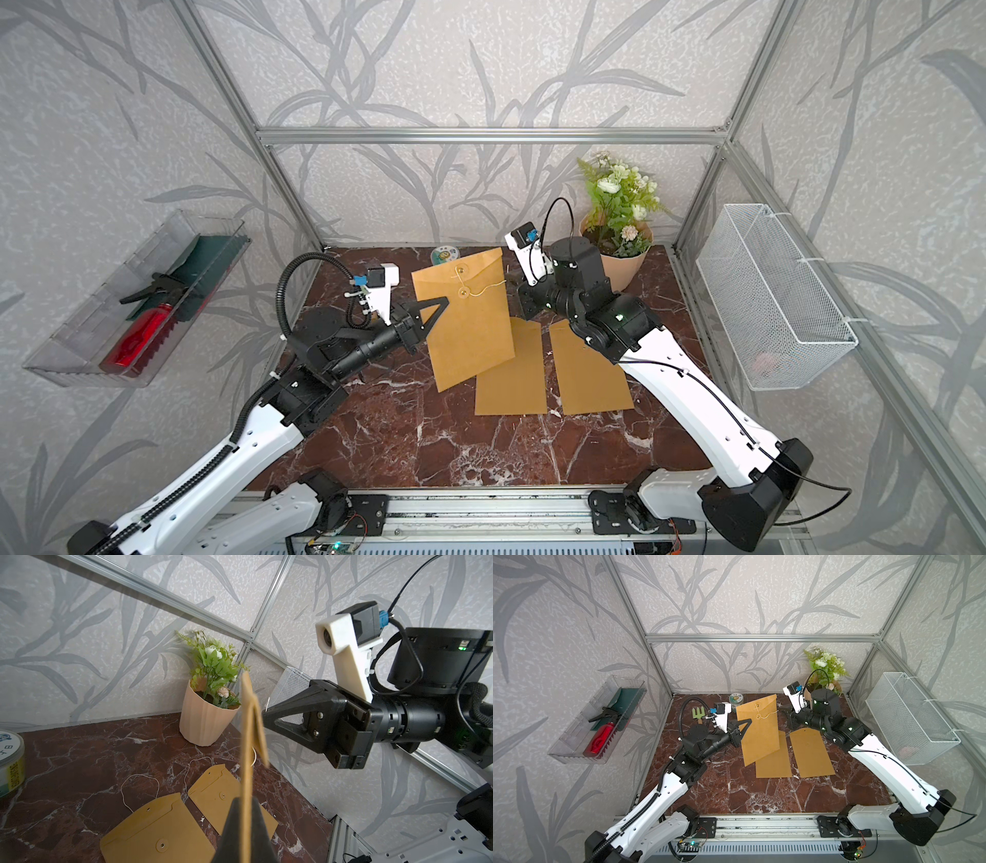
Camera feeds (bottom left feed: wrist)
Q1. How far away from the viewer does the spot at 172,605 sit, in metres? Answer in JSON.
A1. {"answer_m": 0.482}

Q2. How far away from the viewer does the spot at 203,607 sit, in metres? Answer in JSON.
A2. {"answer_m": 0.601}

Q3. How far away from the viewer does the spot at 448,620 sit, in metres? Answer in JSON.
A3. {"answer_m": 0.506}

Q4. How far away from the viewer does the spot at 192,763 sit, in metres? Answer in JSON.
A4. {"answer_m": 0.565}

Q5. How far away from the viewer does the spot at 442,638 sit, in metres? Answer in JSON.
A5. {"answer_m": 0.164}

